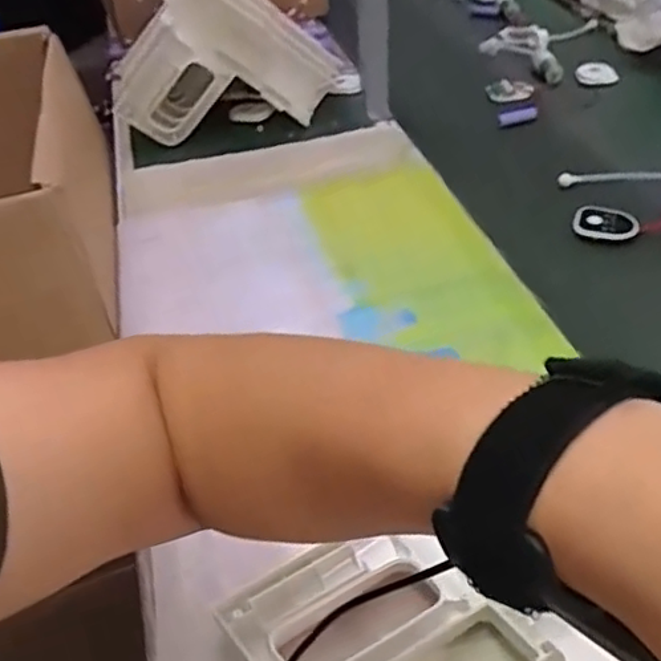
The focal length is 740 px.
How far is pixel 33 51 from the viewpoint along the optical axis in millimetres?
849

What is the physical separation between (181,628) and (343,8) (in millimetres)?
1390

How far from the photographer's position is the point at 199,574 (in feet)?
1.444

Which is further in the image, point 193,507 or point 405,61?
point 405,61

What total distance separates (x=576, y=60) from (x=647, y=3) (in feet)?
0.564

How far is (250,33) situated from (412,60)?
0.952 feet

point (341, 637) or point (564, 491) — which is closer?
point (564, 491)

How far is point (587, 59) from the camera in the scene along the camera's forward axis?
1047 mm

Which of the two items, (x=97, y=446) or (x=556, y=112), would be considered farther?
(x=556, y=112)

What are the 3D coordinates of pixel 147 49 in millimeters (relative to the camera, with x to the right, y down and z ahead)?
(-215, -329, 895)

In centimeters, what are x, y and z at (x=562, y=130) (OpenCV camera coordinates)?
(28.9, -24.8, 93.8)

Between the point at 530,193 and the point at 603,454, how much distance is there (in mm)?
832

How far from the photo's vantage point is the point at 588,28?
44.42 inches

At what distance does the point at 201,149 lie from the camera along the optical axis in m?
0.900

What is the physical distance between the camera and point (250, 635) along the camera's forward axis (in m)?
0.405

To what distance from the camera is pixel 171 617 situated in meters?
0.431

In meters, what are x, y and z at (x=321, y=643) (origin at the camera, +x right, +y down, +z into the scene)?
(-0.005, 0.173, 0.401)

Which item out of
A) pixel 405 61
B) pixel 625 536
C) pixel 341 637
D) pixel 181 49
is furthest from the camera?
pixel 405 61

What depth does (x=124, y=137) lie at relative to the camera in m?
0.903

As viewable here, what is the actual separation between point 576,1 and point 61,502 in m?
1.207

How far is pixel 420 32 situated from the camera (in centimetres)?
117.0

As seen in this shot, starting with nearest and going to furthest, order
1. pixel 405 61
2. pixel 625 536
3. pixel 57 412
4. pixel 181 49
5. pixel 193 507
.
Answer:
pixel 625 536 < pixel 57 412 < pixel 193 507 < pixel 181 49 < pixel 405 61

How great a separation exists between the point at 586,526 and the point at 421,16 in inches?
47.75
